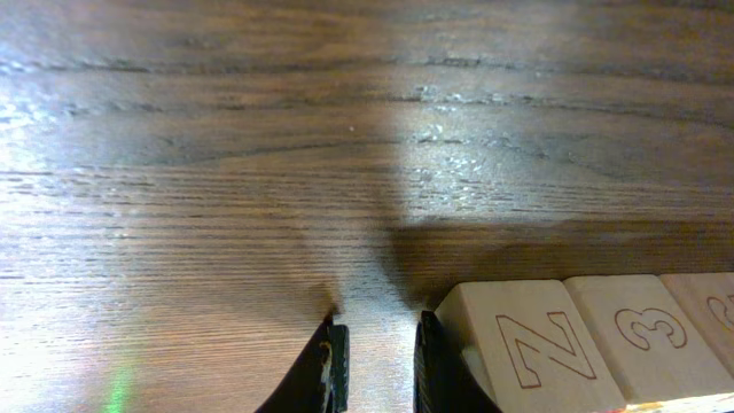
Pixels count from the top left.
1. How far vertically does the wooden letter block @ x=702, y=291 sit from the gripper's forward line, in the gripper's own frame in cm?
1.0 cm up
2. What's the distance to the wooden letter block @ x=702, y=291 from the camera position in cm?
9.7 cm
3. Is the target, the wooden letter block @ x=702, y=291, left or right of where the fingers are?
right
